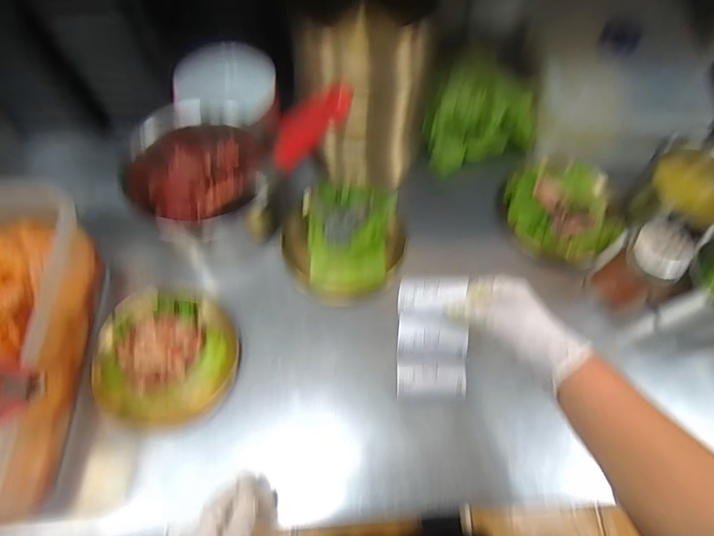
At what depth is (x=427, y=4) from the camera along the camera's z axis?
19.08 inches

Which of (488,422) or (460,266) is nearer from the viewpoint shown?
(488,422)

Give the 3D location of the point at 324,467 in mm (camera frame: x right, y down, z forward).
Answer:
(-37, 224, 493)

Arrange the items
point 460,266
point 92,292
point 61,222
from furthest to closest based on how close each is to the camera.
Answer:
point 460,266 → point 92,292 → point 61,222

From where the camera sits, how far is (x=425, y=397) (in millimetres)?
504

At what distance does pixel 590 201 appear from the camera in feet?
2.063

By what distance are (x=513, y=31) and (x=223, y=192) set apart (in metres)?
0.584

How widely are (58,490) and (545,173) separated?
2.362 ft

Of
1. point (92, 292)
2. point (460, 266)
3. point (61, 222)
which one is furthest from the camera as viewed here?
point (460, 266)

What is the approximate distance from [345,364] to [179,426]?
0.200 m

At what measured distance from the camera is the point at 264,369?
0.527 m

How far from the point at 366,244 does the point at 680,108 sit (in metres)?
0.505

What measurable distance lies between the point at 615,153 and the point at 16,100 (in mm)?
869

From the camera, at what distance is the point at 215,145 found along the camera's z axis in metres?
0.592

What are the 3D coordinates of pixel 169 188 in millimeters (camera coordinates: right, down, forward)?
(-233, -98, 546)

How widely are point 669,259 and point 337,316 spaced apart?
1.225ft

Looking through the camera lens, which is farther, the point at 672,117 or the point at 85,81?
the point at 672,117

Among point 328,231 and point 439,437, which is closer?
point 439,437

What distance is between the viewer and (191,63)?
577 mm

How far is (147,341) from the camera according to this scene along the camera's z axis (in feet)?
1.664

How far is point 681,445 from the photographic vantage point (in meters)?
0.311

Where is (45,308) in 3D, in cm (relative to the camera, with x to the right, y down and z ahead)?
(-30.9, 4.0, 43.4)

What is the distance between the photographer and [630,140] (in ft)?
2.129
